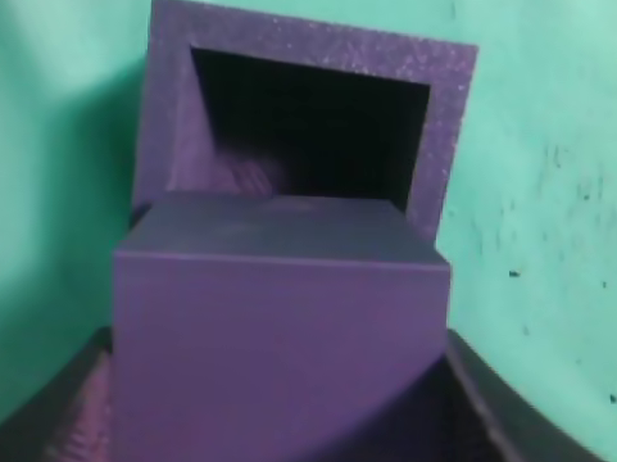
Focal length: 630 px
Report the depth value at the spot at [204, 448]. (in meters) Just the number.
0.109
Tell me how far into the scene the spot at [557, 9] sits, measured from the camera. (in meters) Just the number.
0.223
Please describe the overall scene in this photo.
A smooth purple block-like object fills the lower foreground, close to the camera. Behind it is a purple square frame or open container with a dark interior. Both are seen against a green surface with small dark specks on its right side.
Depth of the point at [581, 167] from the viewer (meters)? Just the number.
0.237
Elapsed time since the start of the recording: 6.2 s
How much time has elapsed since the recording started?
The elapsed time is 6.2 seconds.
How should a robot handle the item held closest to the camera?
It should keep a steady, gentle grip on the item's sides and move it slowly to avoid bumping anything nearby.
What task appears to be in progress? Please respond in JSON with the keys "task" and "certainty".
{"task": "moving a purple block-like object near a square purple opening, possibly to place it inside or after removing it", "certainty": "moderate"}
